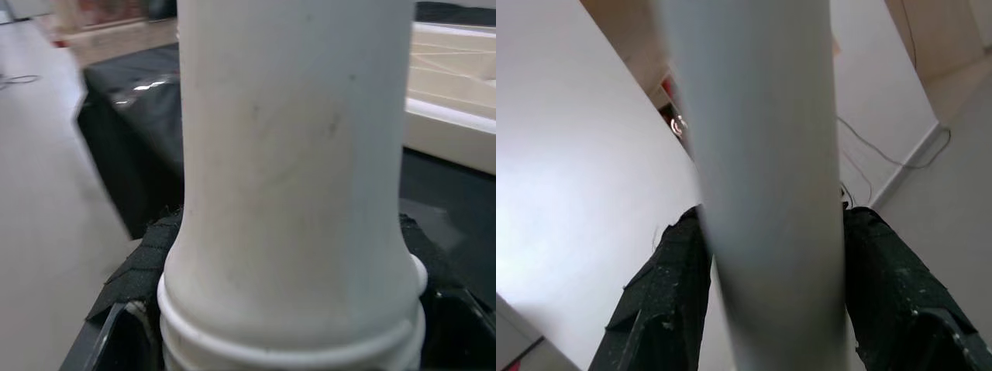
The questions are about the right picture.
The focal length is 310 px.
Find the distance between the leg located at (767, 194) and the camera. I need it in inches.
Around 2.6 in
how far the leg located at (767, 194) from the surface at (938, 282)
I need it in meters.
Around 0.039 m
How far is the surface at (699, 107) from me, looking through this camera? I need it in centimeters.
Around 6.5 cm
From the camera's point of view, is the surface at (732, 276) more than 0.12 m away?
No
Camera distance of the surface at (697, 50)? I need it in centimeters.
Around 6.0 cm
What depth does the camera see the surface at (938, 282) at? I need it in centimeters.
Around 6.4 cm
